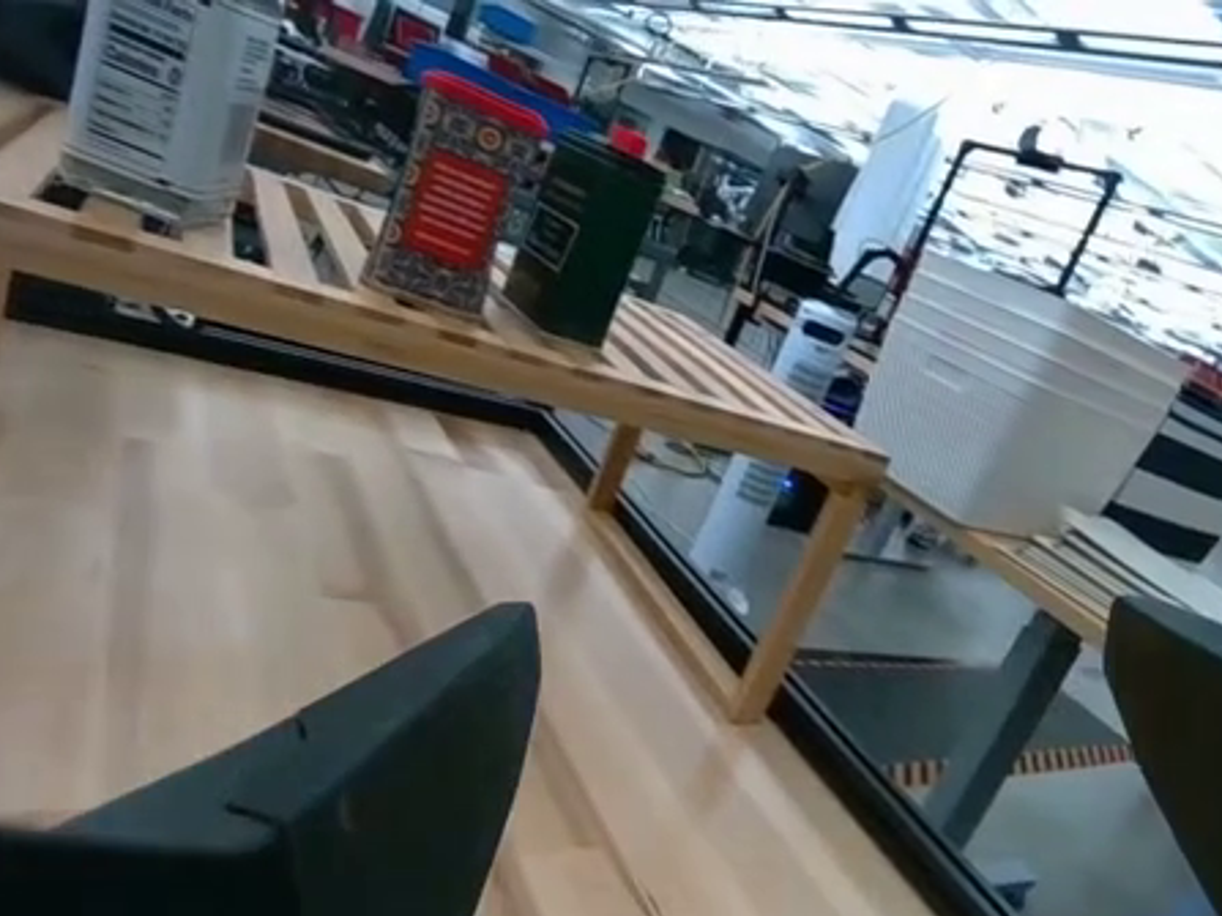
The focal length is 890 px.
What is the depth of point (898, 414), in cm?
121.5
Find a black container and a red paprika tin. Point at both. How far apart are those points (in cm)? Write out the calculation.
Black container: pixel (602, 187), depth ≈ 36.4 cm
Red paprika tin: pixel (479, 135), depth ≈ 32.6 cm
Difference across the image ≈ 4.0 cm
Depth difference = 36.4 - 32.6 = 3.8 cm
Distance = √(difference across the image² + depth difference²) = √(4.0² + 3.8²) = 5.5 cm
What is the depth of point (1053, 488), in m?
1.142
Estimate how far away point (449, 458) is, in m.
0.663
